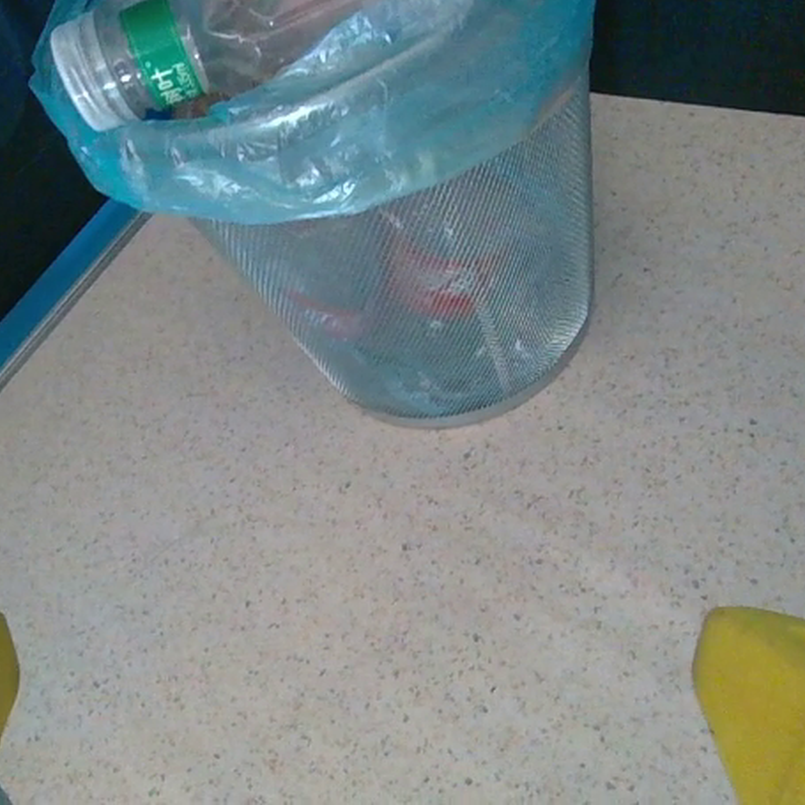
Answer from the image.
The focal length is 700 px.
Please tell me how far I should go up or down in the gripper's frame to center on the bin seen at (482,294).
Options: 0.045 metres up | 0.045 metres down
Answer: 0.045 metres down
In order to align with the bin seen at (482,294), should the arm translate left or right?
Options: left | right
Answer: right
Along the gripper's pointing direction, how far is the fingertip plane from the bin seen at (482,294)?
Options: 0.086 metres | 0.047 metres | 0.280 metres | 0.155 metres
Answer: 0.280 metres
